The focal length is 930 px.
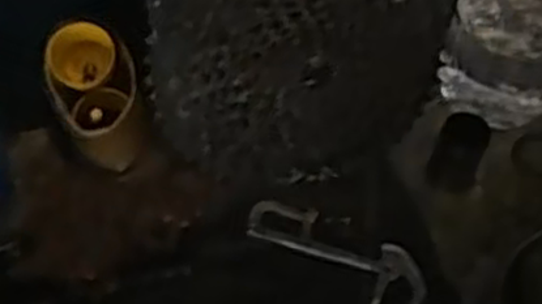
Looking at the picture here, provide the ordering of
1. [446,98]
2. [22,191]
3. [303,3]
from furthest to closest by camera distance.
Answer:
1. [446,98]
2. [22,191]
3. [303,3]

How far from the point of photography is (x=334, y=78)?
58.0 centimetres

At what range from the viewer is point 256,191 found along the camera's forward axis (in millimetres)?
651

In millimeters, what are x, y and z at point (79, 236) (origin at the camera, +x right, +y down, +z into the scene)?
(-124, 55, 608)

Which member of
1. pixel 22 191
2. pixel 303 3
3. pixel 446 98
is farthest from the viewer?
pixel 446 98

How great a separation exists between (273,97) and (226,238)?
0.101m

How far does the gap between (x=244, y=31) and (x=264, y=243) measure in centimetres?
13.9

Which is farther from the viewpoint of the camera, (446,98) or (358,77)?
(446,98)

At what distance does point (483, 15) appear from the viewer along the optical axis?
689mm

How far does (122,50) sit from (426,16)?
0.662ft

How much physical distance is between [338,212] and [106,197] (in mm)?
158

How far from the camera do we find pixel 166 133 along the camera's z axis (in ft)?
2.044

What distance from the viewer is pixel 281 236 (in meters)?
0.615

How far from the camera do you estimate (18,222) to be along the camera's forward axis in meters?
0.608

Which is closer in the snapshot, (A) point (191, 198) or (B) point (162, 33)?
(B) point (162, 33)

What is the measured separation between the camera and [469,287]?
0.616 metres

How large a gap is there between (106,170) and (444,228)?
238 millimetres

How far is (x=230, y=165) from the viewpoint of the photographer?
0.639 m

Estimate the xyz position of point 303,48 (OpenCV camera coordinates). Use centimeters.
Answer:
(2.0, -6.4, 57.1)

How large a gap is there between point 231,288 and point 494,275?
0.175m

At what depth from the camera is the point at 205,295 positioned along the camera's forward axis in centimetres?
59.5

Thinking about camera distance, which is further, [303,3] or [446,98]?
[446,98]

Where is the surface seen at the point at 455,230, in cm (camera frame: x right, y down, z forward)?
(12.8, 5.4, 64.3)
